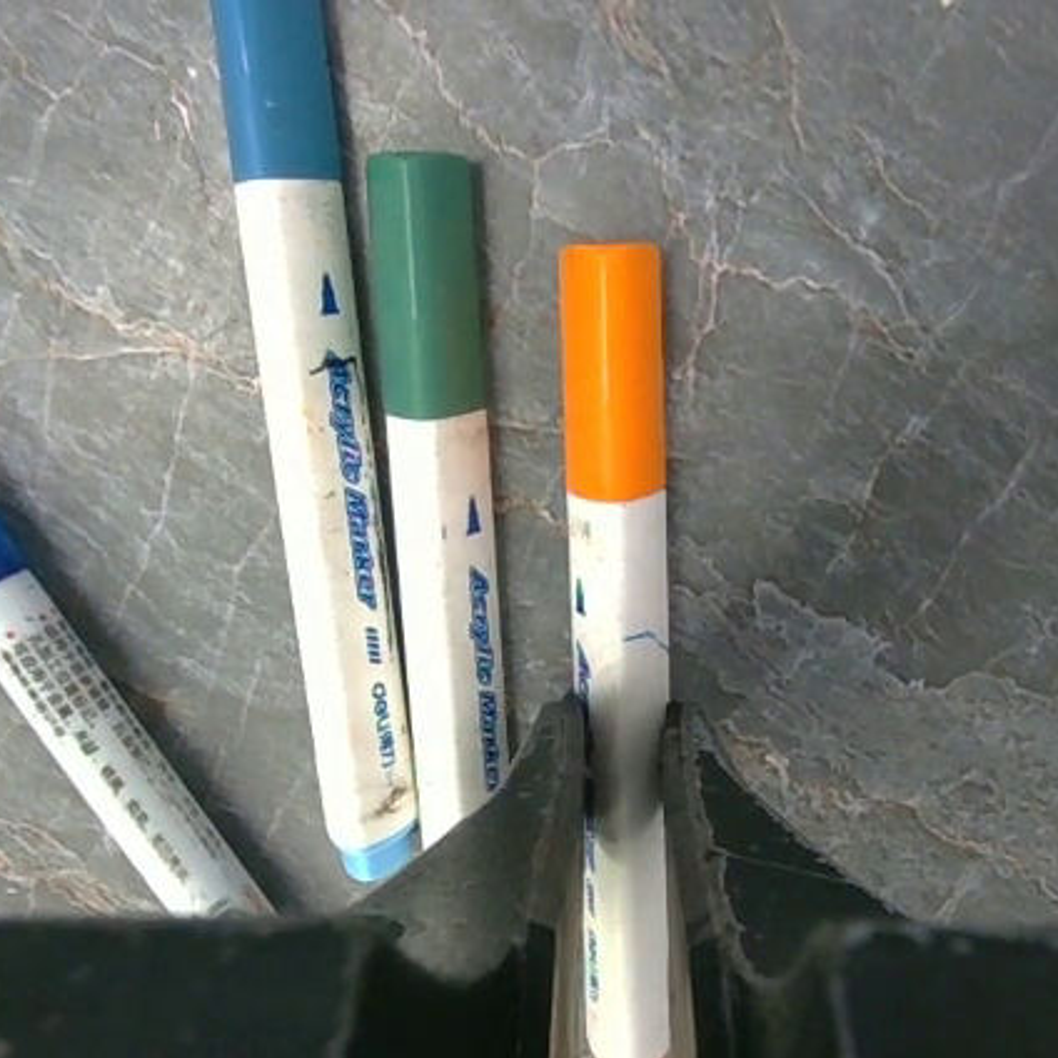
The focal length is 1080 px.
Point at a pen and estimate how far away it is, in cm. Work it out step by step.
Pixel: (298, 88)
Endpoints: (271, 443), (370, 431)
Size in pixels = √((370 - 271)² + (443 - 431)²) = 100 px
True size ≈ 1.2 cm
Depth = focal length · true size / size in pixels = 1080 · 1.2 / 100 = 13.0 cm
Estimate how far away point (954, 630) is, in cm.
14.7
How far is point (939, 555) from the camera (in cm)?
14.4
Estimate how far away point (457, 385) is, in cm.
13.1
